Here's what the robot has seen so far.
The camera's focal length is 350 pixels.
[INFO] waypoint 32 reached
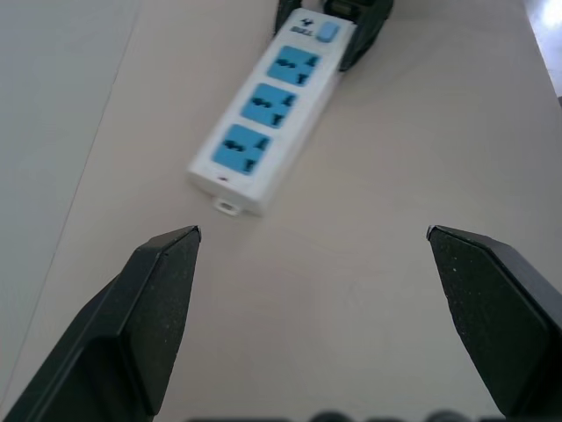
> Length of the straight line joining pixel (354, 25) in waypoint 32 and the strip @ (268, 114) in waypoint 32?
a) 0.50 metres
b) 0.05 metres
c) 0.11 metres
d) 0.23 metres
c) 0.11 metres
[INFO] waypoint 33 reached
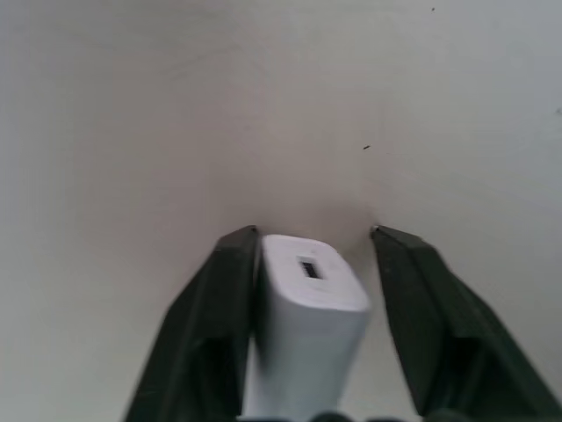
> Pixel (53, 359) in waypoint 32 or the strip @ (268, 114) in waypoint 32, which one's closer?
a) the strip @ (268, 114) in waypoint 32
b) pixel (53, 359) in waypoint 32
b) pixel (53, 359) in waypoint 32
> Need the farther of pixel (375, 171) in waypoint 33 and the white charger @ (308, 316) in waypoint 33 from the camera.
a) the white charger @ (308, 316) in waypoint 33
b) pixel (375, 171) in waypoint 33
b) pixel (375, 171) in waypoint 33
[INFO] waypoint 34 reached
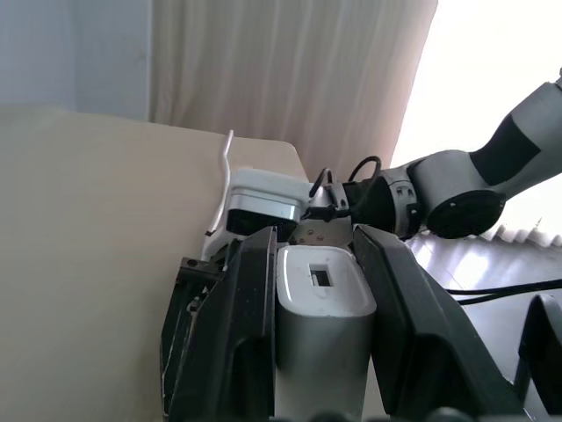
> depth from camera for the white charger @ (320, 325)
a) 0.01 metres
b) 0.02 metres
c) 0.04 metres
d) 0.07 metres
d) 0.07 metres
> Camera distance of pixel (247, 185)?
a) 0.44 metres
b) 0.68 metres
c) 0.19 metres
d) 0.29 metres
c) 0.19 metres
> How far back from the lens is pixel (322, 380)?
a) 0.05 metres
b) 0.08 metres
b) 0.08 metres
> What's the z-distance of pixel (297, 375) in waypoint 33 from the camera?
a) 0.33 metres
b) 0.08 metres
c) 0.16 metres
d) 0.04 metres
b) 0.08 metres
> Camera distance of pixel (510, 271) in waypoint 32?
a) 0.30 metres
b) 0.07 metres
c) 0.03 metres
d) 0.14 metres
b) 0.07 metres
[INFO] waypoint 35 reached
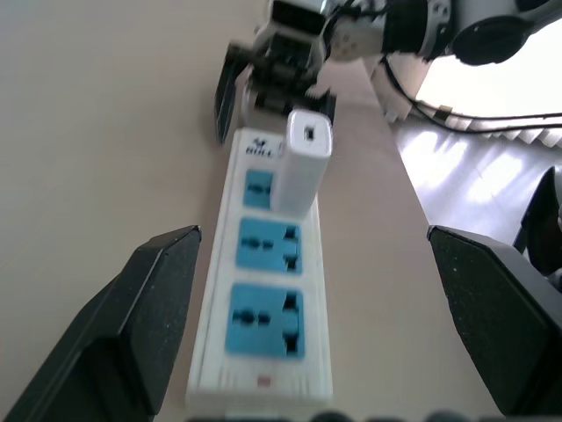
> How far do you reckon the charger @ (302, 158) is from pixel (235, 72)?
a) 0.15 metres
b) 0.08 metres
a) 0.15 metres
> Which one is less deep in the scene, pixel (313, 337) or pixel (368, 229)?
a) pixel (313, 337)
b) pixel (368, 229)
a) pixel (313, 337)
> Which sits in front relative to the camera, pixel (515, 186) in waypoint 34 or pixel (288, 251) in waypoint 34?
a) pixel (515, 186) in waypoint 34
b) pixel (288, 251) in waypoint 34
b) pixel (288, 251) in waypoint 34
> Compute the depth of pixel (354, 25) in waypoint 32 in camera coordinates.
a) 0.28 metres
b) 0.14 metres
a) 0.28 metres
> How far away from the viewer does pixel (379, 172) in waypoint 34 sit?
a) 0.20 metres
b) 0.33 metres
b) 0.33 metres
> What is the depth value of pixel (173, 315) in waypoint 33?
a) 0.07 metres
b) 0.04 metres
a) 0.07 metres
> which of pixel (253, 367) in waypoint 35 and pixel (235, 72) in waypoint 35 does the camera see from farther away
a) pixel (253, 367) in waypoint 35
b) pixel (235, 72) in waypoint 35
b) pixel (235, 72) in waypoint 35
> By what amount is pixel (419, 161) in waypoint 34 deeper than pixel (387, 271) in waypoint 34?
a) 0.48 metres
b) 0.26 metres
b) 0.26 metres
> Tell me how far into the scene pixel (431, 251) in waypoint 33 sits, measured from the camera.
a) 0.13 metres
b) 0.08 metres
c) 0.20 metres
b) 0.08 metres
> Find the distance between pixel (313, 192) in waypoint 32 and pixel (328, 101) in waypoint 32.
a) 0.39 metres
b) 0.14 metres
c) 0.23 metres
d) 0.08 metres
d) 0.08 metres
